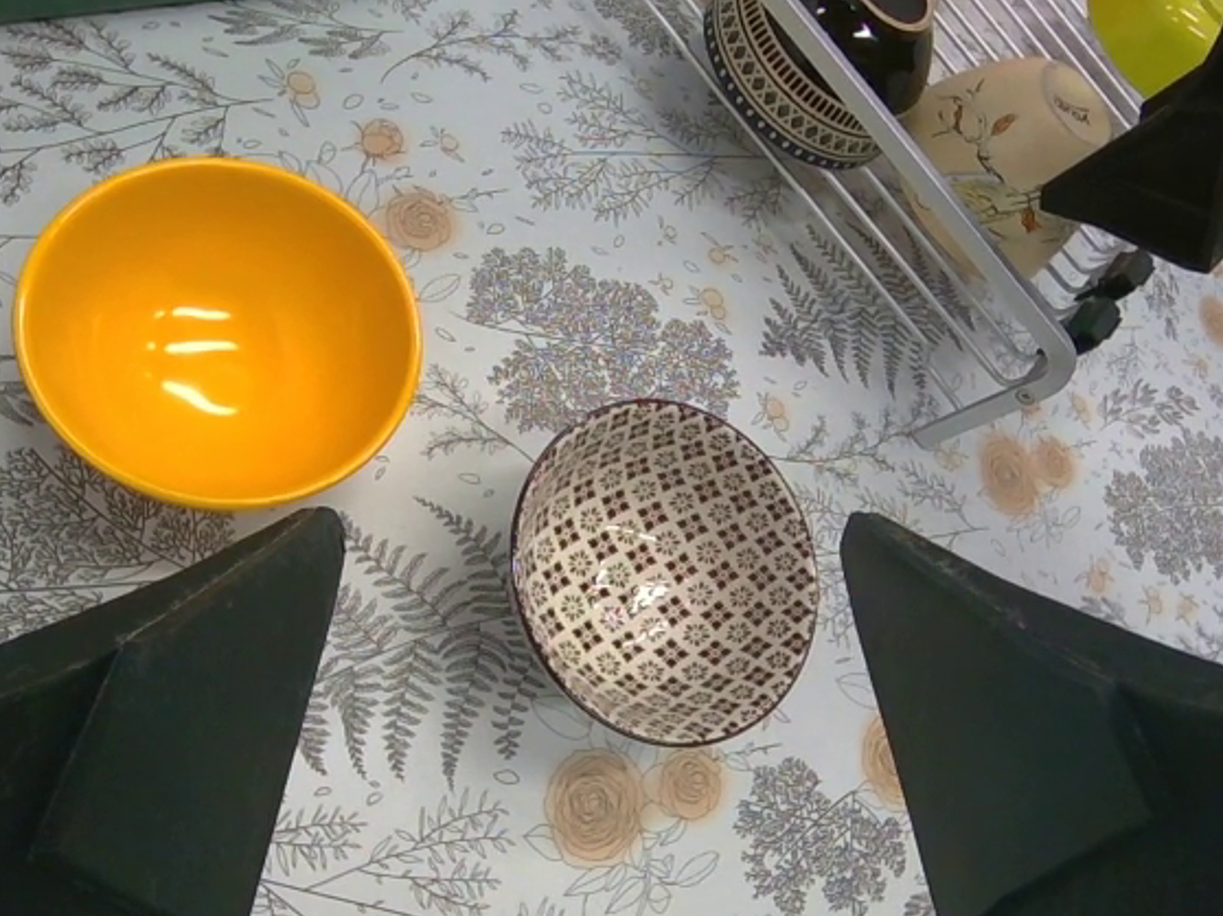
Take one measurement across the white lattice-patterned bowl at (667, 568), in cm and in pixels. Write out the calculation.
True span ~ 11.5 cm
Opposite edges: (665, 402), (665, 746)
Apparent span = 746 - 402 = 344 px
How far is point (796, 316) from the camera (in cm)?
42.9
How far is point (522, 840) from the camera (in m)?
0.297
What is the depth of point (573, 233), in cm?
38.5
